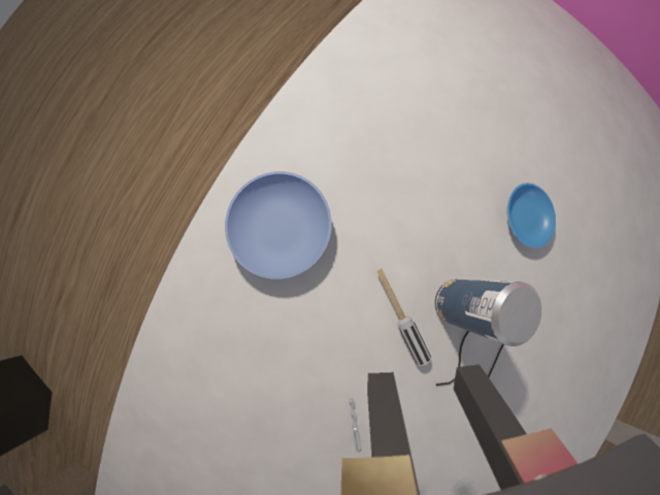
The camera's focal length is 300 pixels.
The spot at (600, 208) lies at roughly 35.0 cm from the camera.
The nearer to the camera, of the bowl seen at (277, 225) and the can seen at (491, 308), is the can.
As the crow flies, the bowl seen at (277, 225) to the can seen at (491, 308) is 23.1 cm.
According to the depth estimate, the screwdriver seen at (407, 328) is 31.1 cm from the camera.
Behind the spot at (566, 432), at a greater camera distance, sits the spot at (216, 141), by 78.7 cm.
